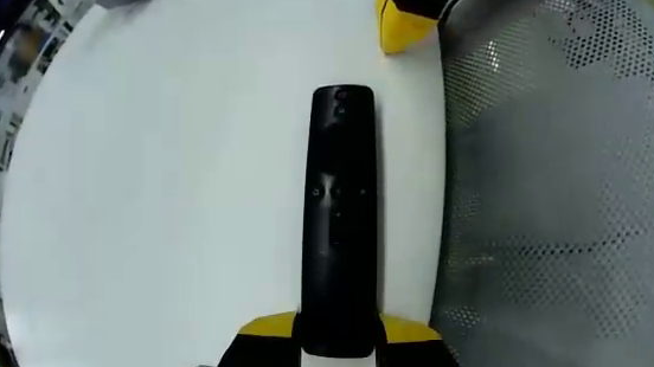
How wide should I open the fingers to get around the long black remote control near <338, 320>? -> 0.032 m
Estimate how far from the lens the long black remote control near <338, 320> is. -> 0.098 m
